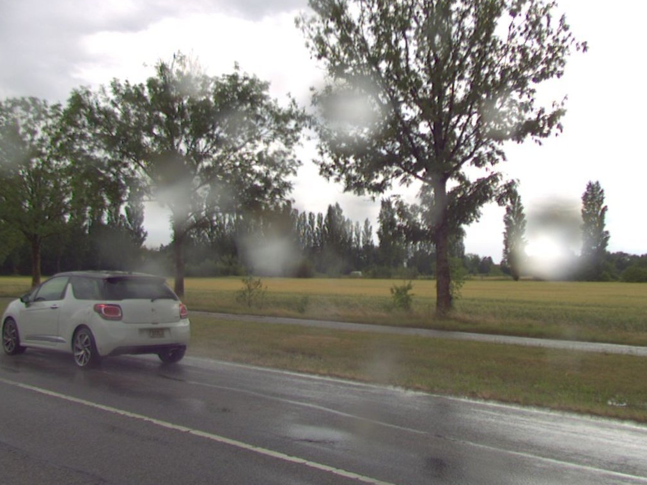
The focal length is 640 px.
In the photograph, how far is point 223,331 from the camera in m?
9.10

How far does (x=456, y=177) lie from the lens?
20101mm

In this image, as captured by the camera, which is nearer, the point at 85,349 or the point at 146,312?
the point at 146,312

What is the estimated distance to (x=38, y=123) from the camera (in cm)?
3851

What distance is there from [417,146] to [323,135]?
11.5 feet

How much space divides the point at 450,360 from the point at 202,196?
24969 millimetres

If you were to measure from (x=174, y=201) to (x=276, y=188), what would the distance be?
4603mm

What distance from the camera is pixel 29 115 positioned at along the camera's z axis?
37829 millimetres

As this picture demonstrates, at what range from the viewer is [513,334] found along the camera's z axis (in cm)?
1671

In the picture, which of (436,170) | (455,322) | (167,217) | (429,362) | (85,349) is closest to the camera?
(85,349)

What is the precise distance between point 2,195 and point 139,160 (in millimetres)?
21146

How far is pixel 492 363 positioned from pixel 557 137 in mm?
10671

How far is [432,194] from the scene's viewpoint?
20573mm

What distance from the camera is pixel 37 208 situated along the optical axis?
35.2 meters

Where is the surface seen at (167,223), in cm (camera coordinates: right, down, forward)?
(-708, -83, 2908)

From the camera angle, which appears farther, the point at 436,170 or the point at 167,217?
the point at 167,217

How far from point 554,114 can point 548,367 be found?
9.76 metres

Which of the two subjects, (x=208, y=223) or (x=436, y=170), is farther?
(x=208, y=223)

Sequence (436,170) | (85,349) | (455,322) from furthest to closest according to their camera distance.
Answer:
1. (455,322)
2. (436,170)
3. (85,349)

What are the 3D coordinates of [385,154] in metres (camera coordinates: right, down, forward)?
(1.83, -2.48, 18.66)

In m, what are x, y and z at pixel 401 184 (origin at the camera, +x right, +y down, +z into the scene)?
(2.60, -1.85, 21.23)

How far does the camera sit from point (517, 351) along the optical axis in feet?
40.7

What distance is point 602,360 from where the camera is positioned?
11.3 metres
